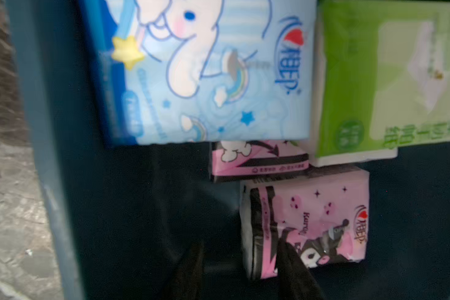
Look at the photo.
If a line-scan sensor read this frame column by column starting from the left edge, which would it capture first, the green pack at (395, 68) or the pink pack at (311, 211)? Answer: the pink pack
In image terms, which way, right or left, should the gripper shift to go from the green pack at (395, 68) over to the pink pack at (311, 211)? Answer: left
